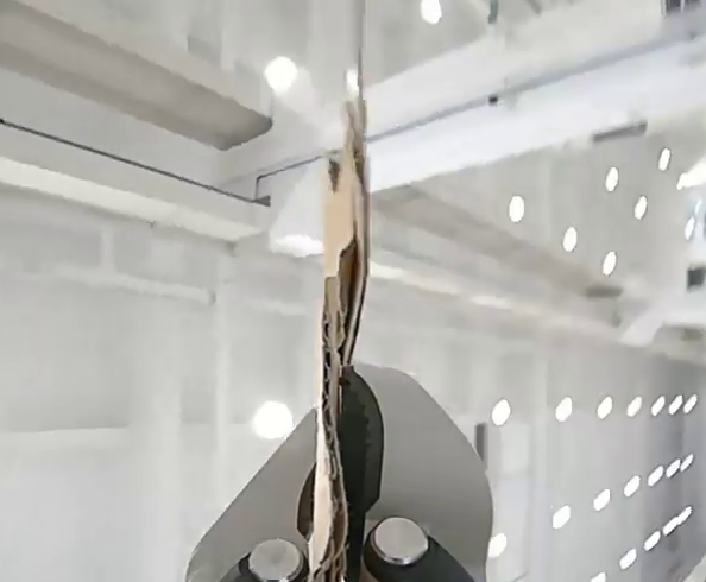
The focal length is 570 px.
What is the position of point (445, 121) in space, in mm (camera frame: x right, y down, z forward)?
(475, -958, 3527)

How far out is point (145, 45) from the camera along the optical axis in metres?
3.217

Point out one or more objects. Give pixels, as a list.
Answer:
- carton (342,284)

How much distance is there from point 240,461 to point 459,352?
2.128 m

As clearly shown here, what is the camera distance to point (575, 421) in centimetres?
570.0

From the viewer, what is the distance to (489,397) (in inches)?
192.60

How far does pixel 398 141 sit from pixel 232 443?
208.2cm

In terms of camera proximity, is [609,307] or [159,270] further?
[609,307]

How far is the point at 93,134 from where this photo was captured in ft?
10.413

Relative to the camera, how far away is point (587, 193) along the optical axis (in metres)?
5.721

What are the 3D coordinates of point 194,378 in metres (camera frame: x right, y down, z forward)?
(-0.991, 0.526, 3.274)

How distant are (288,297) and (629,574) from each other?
510.1cm

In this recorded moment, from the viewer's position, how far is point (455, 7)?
497.9cm

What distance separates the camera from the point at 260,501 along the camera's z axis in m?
0.097

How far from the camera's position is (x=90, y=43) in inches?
121.58

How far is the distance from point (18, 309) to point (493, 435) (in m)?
3.706

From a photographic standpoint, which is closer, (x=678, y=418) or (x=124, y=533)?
(x=124, y=533)

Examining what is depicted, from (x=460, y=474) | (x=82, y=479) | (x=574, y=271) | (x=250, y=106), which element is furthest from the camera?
(x=574, y=271)
